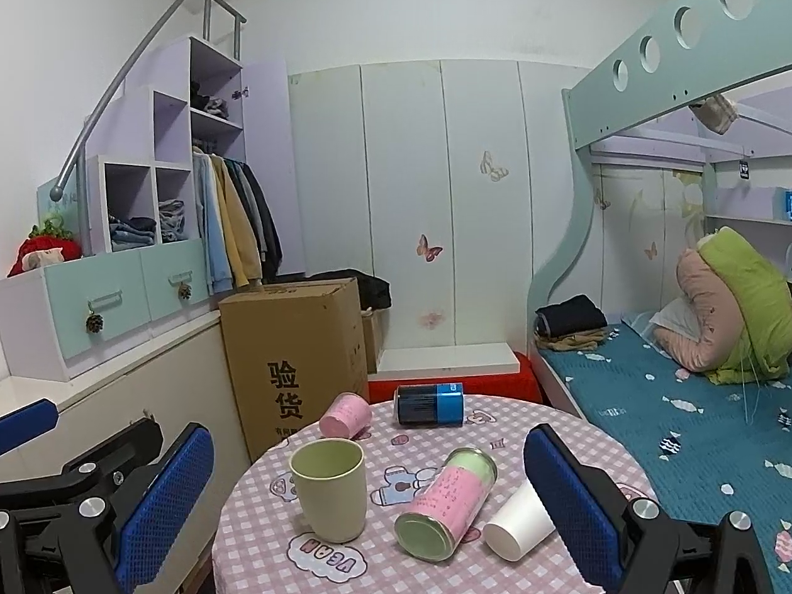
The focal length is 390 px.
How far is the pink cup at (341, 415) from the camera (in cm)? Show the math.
Actual size: about 6.2 cm
Edge pixels: (330, 407), (361, 430)
Apparent size = sqrt((361 - 330)^2 + (430 - 407)^2) = 39 px
Distance from the camera = focal length * actual size / apparent size = 390 * 6.2 / 39 = 62.0 cm
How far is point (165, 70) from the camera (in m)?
1.233
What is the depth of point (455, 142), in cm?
168.2
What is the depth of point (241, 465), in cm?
138.3
